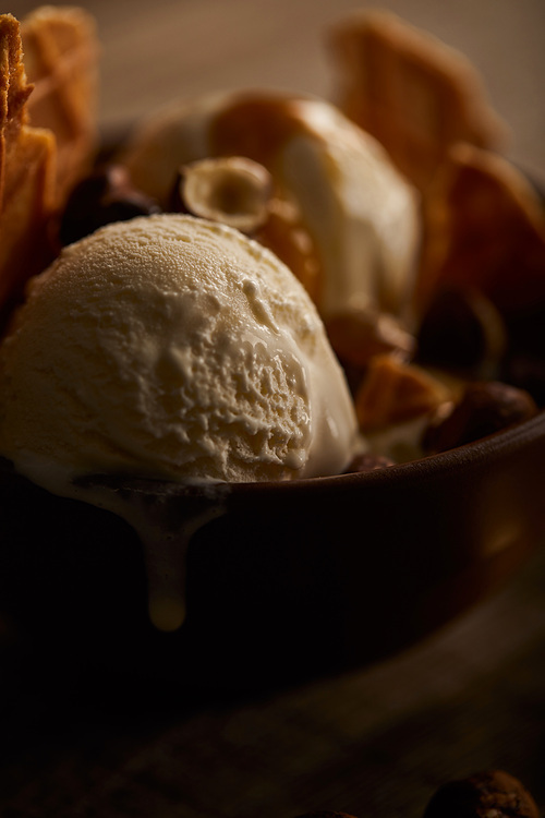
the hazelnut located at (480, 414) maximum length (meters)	0.017
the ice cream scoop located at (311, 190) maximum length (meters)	0.052
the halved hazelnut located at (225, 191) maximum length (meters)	0.015
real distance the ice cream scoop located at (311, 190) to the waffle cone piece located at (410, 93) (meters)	0.062
